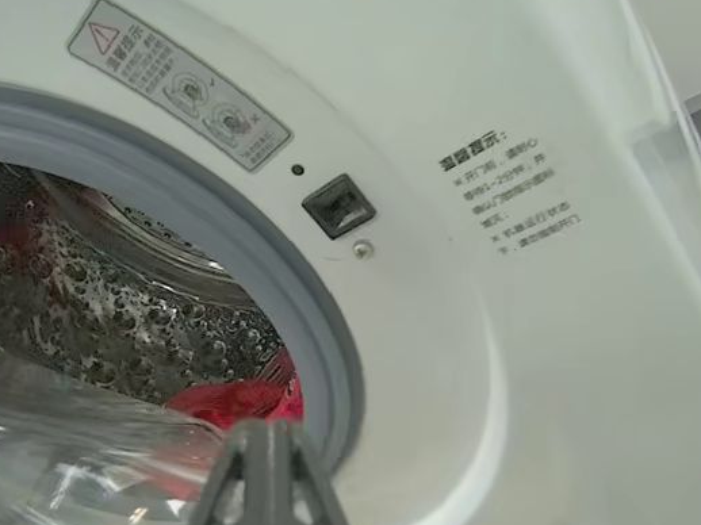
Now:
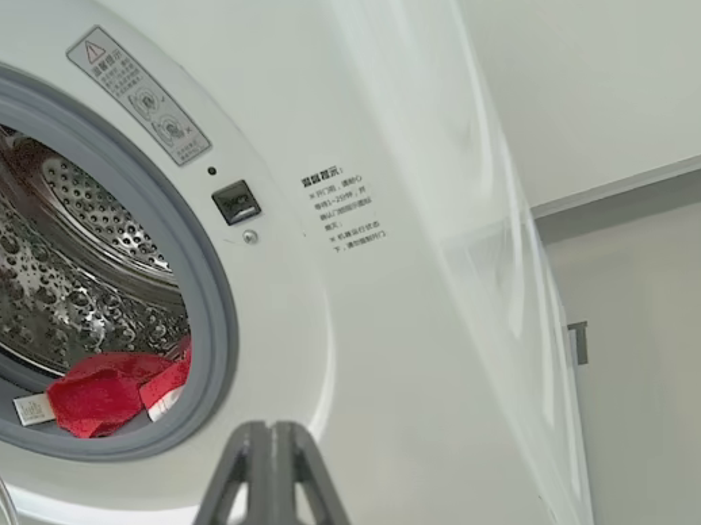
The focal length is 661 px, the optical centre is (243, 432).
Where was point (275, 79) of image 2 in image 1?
[379, 15]
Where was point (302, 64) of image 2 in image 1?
out of view
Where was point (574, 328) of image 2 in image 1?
out of view
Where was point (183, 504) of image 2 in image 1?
out of view
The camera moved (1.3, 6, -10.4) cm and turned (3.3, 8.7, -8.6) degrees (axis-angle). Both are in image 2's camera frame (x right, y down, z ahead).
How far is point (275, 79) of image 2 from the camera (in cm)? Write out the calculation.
Match in image 1: (379, 15)
Lens distortion: small
With the camera's turn undone = (379, 15) rotated by (-3.3, -8.7, 8.6) degrees = (329, 92)
Disparity in x = 329 - 275 = 54 px
Pixels from centre = 329 - 243 = 86 px
Depth = (focal length * move right - pixels from centre * move ahead) / disparity = (661 * 1.3 - 86 * (-10.4)) / 54 = (859.3 - (-894.4)) / 54 = 1753.7 / 54 = 32.5 cm
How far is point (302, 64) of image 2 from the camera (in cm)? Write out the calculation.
Match in image 1: out of view, so can't triangulate
Depth by eye: about 31.8 cm
